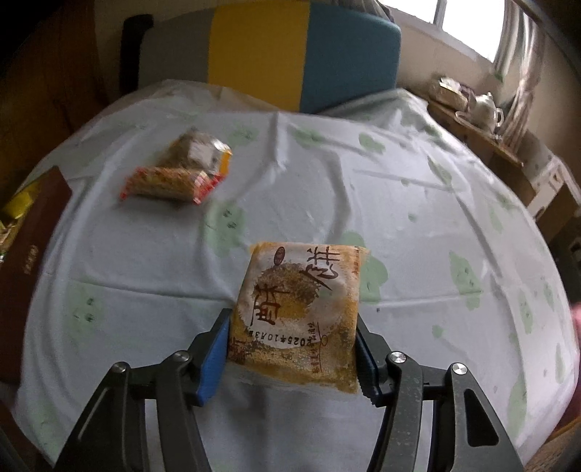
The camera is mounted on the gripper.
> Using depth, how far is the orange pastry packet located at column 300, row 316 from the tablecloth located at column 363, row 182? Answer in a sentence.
Between the orange pastry packet located at column 300, row 316 and the tablecloth located at column 363, row 182, the distance is 19.6 centimetres.
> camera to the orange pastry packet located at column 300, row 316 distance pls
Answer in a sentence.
The photo places the orange pastry packet located at column 300, row 316 at a depth of 9.8 centimetres.
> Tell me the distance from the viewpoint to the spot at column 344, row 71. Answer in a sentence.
The spot at column 344, row 71 has a depth from the camera of 60.9 centimetres.
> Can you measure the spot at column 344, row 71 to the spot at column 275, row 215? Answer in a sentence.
The 3D distance between the spot at column 344, row 71 and the spot at column 275, row 215 comes to 79.9 centimetres.
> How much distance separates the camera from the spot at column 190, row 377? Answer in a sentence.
From the lens, the spot at column 190, row 377 is about 6.8 centimetres away.
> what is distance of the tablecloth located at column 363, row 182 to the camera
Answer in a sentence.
The distance between the lens and the tablecloth located at column 363, row 182 is 23.7 centimetres.
